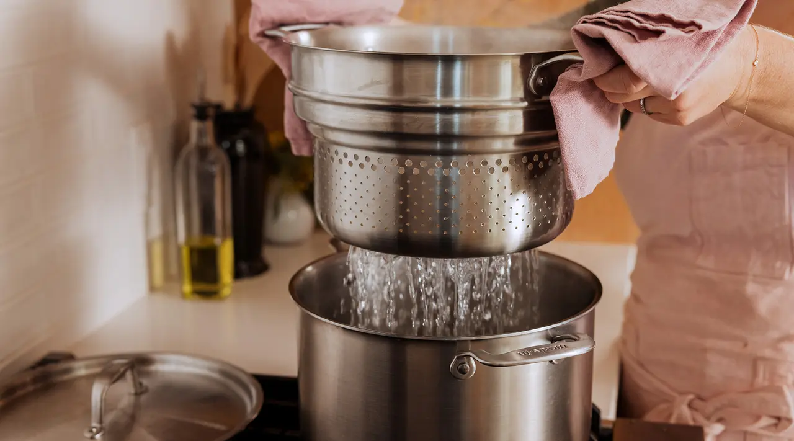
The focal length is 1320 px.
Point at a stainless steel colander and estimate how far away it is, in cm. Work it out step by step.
Pixel: (433, 136)
Opposite edges: (289, 82), (570, 196)
Apparent size = √((570 − 289)² + (196 − 82)²) = 303 px
Physical size ≈ 25.1 cm
Depth = focal length × physical size ÷ apparent size = 1320 × 25.1 ÷ 303 = 109.3 cm
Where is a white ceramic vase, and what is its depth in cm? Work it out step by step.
Pixel: (288, 216)
Opposite edges: (275, 178), (296, 244)
Apparent size = √((296 − 275)² + (244 − 178)²) = 69 px
Physical size ≈ 9.4 cm
Depth = focal length × physical size ÷ apparent size = 1320 × 9.4 ÷ 69 = 179.8 cm
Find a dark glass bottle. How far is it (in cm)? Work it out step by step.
Pixel: (245, 184)
Opposite edges: (240, 110), (252, 275)
Apparent size = √((252 − 240)² + (275 − 110)²) = 165 px
Physical size ≈ 21.1 cm
Depth = focal length × physical size ÷ apparent size = 1320 × 21.1 ÷ 165 = 168.8 cm
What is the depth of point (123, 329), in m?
1.52
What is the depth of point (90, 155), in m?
1.47
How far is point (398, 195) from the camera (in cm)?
109.4
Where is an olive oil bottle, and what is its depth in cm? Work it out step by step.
Pixel: (205, 211)
Opposite edges: (201, 87), (206, 297)
Apparent size = √((206 − 201)² + (297 − 87)²) = 210 px
Physical size ≈ 25.7 cm
Depth = focal length × physical size ÷ apparent size = 1320 × 25.7 ÷ 210 = 161.5 cm
